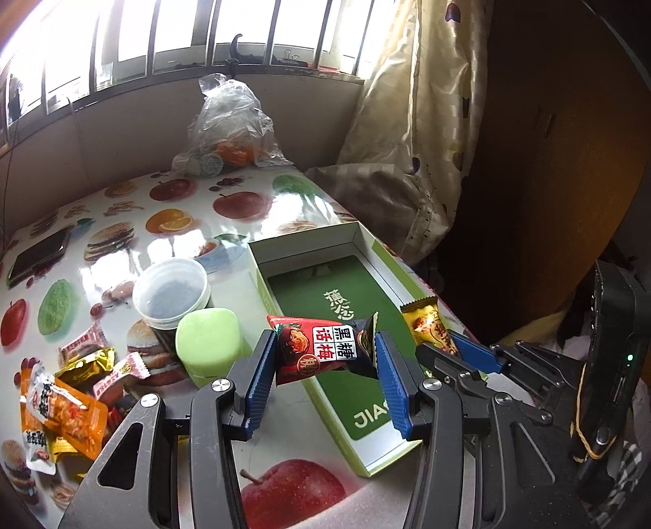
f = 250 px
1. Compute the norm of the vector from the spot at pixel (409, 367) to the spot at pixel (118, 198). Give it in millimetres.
529 millimetres.
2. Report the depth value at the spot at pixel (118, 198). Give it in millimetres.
344 millimetres.
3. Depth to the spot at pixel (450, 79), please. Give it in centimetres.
42.9 centimetres.
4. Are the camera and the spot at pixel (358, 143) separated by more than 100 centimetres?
No.
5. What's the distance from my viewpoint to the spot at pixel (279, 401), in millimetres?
188 millimetres.
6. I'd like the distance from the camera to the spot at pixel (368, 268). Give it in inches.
12.2 inches.
